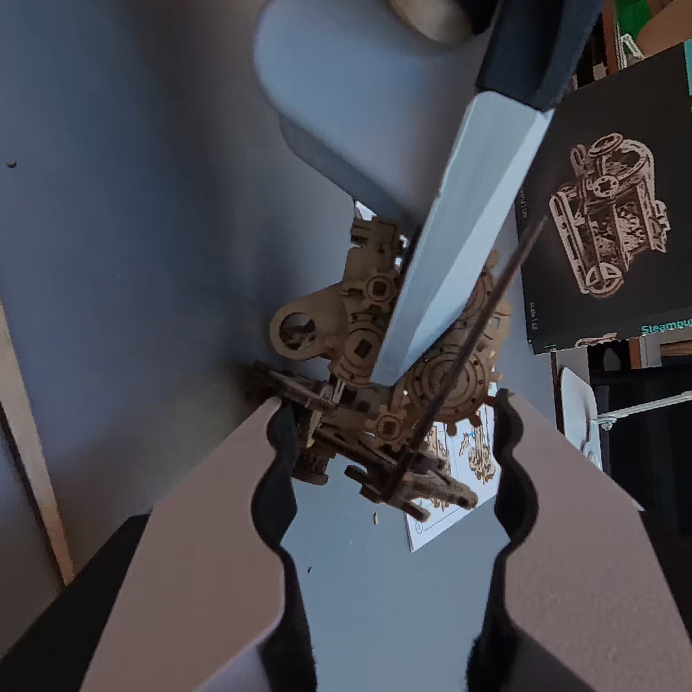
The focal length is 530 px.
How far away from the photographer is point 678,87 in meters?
0.385

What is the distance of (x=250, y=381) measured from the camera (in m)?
0.164

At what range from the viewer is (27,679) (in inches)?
2.50

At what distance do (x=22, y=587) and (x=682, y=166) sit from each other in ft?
1.436

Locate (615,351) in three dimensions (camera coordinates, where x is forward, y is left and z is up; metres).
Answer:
(1.571, -0.839, -0.021)

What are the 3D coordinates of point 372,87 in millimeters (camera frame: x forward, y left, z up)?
(116, -6, 50)

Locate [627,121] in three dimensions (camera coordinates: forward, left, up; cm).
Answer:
(40.2, -21.0, 16.1)

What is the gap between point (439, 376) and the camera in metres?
0.132

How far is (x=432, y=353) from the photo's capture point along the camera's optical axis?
134 millimetres

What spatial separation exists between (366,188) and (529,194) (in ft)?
1.109

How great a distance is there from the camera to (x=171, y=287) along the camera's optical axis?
0.153 meters

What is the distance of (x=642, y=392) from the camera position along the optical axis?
1.315m

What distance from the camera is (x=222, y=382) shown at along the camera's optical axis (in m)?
0.159

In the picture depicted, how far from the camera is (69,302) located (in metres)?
0.130
